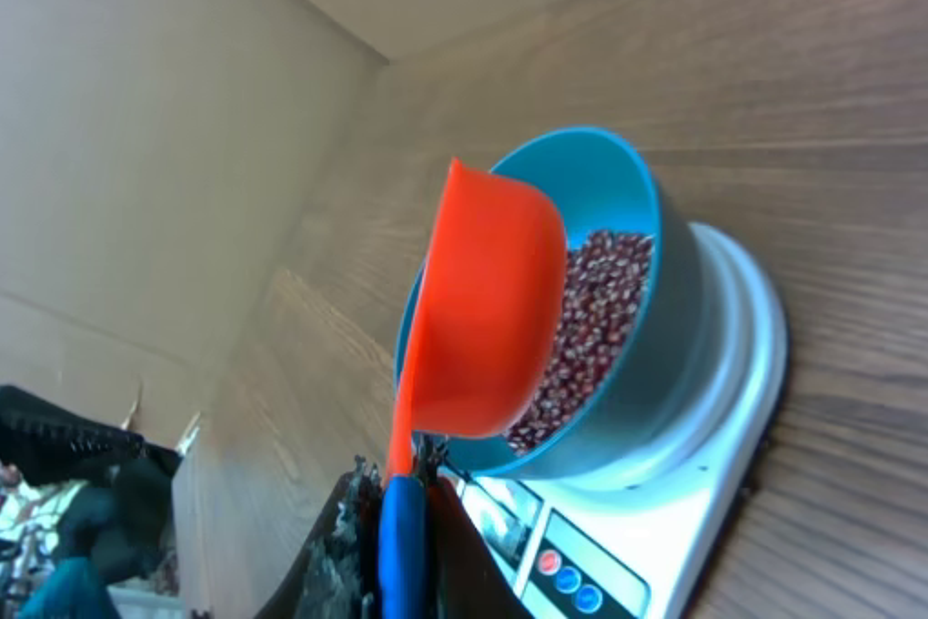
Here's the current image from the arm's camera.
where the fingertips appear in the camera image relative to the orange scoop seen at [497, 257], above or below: below
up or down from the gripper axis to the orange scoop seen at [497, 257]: up
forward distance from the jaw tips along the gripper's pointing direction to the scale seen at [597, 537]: 12.9 cm
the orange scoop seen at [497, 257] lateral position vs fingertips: 1.6 cm right
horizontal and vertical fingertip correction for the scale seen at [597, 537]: 8.4 cm right / 14.7 cm down
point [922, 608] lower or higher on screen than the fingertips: lower
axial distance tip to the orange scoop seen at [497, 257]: 3.5 cm
